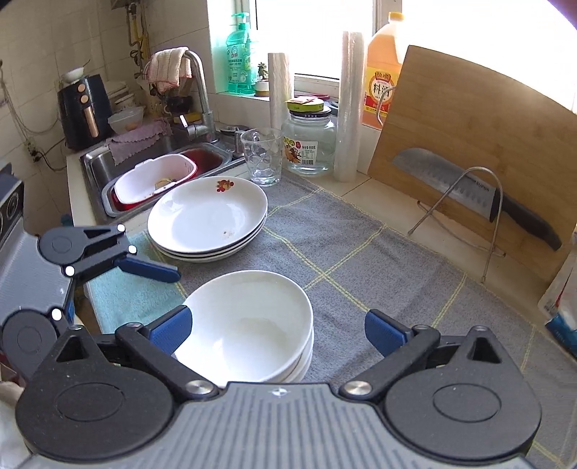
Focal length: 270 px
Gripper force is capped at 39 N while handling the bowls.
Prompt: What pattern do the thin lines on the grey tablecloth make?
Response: Checked

Prompt: From the camera, how far is the sink at (97, 163)?
Response: About 0.795 metres

Prompt: distance the orange bottle at (382, 69) and pixel (215, 239)
Response: About 0.429 metres

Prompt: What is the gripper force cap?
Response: The gripper force is capped at 39 N.

Prompt: Figure out the depth difference between the tumbler at (261, 155) and the closer pixel (453, 265)
Response: About 0.116 metres

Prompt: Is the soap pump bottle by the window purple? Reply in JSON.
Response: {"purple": false, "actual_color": "green"}

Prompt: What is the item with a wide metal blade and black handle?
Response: It is a large kitchen knife, like a cleaver.

Prompt: Is the orange bottle at (382, 69) farther from the camera than pixel (479, 385)? Reply YES or NO.
Response: YES

